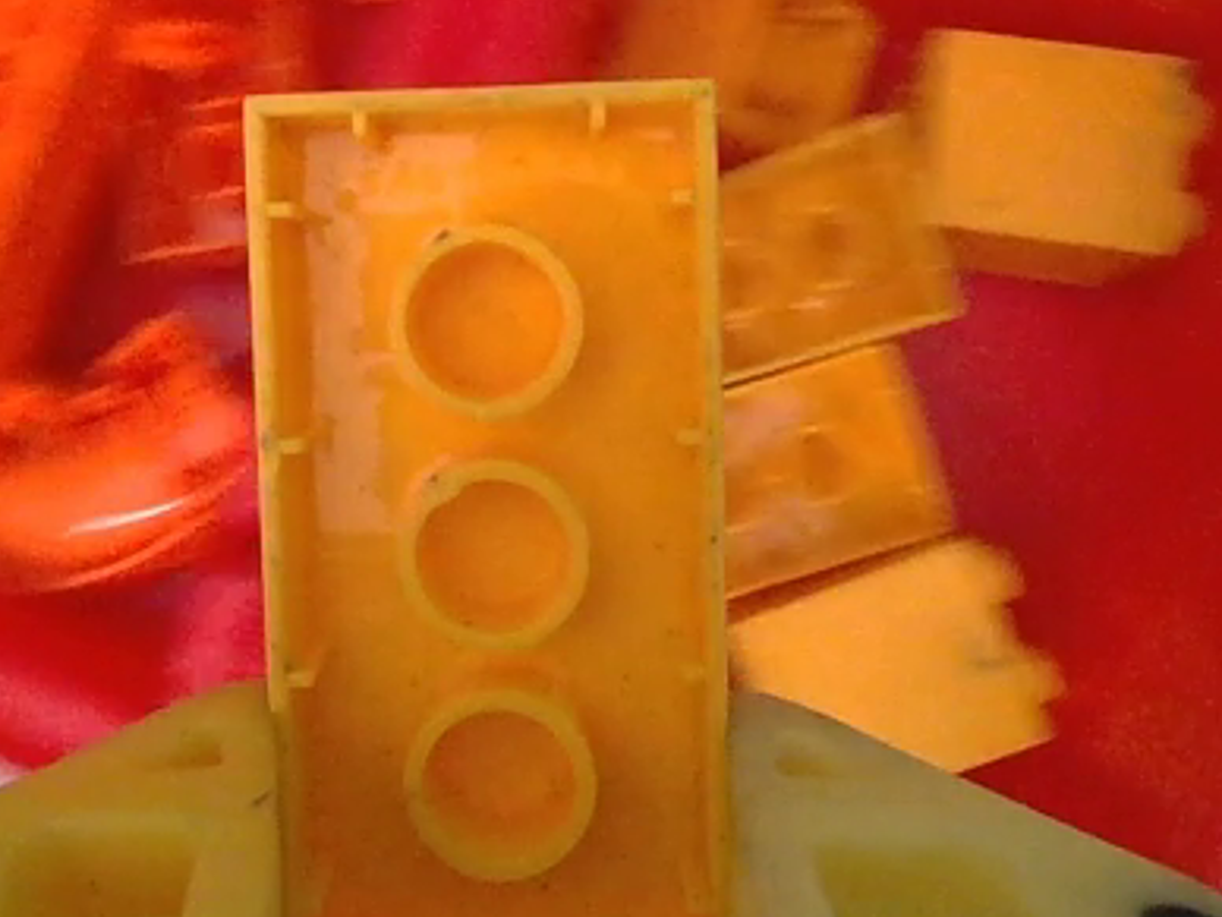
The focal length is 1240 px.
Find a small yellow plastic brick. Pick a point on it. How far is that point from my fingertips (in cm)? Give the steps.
Where the fingertips would meet: at (509, 764), depth ~ 9.4 cm
Small yellow plastic brick: at (1053, 140), depth ~ 19.1 cm
Forward = object depth - fingertip depth = 19.1 - 9.4 = 9.7 cm
Right of the fingertips ~ 8.6 cm
Down from the fingertips ~ -6.2 cm
Total distance = sqrt(forward**2 + right**2 + down**2) = sqrt(9.7**2 + 8.6**2 + (-6.2)**2) = 14.4 cm
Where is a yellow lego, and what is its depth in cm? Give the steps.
Pixel: (486, 354)
Edge pixels: (267, 563), (717, 548)
Span in the image = sqrt((717 - 267)**2 + (563 - 548)**2) = 450 px
True span ~ 3.0 cm
Distance = focal length * true span / span in the image = 1240 * 3.0 / 450 = 8.3 cm
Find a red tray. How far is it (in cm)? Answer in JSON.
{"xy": [1173, 433], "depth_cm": 17.5}
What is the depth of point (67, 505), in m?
0.20
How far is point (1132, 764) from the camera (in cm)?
16.0
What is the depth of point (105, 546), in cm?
20.2
